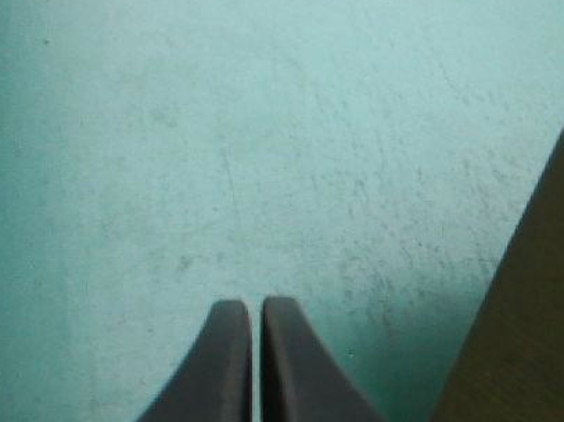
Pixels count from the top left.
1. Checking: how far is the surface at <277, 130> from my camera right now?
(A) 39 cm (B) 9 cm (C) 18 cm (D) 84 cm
(A)
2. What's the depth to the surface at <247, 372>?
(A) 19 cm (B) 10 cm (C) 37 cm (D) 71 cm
(B)
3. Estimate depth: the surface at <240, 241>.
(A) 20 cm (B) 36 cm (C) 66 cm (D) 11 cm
(B)
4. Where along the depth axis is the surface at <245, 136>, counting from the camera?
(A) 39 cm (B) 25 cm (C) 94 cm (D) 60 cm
(A)
